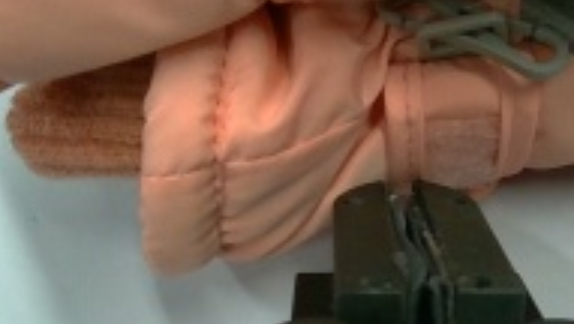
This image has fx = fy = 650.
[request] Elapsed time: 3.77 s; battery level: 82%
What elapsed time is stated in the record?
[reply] 3.77 s
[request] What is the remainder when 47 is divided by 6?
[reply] The remainder is 5.
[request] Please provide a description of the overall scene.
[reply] A padded, peach-coloured fabric item with a ribbed, brownish-orange knitted end lies on a pale surface. A strap crosses the fabric at the right, and a greyish clip or buckle is visible near the top right. The dark jaws of a gripper extend into view from the bottom of the photo.
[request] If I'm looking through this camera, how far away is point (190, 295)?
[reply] The camera depth at point (190, 295) is 14.0 cm.
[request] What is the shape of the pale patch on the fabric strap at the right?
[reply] The patch is roughly rectangular.
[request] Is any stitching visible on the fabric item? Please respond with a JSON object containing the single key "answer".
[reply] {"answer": "yes"}
